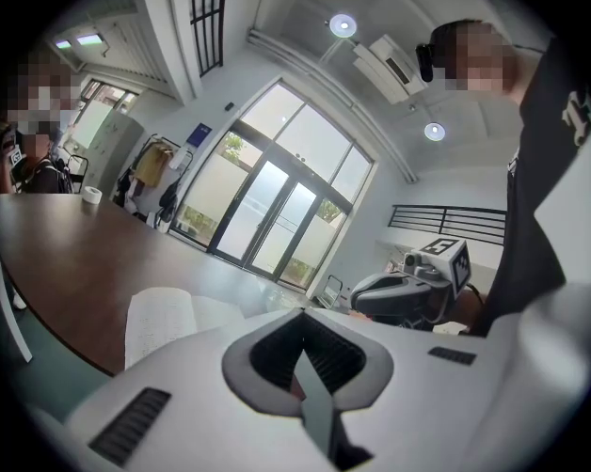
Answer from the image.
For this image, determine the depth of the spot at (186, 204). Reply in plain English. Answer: In camera coordinates, the spot at (186, 204) has a depth of 251.4 centimetres.
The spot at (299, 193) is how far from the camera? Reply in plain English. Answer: From the viewpoint of this photo, the spot at (299, 193) is 328.1 centimetres away.
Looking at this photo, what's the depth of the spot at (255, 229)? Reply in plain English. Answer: From where the picture was taken, the spot at (255, 229) is about 304.7 centimetres away.
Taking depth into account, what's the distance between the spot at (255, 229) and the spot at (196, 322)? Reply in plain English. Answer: The distance separating the spot at (255, 229) and the spot at (196, 322) is roughly 284.5 centimetres.
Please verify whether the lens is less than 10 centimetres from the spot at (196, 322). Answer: No
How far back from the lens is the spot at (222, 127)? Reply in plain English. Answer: The range from the camera to the spot at (222, 127) is 221.6 centimetres.
